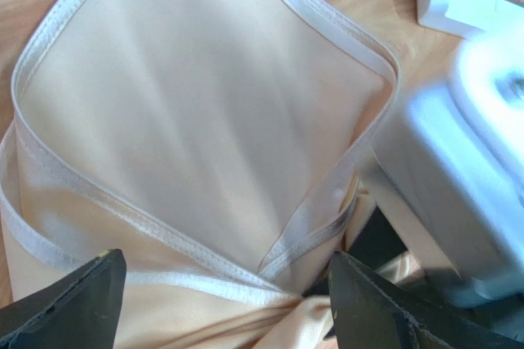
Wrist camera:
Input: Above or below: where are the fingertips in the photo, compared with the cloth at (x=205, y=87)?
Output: below
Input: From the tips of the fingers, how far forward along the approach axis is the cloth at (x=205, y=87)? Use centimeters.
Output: 10.3
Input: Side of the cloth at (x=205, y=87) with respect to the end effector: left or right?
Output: left
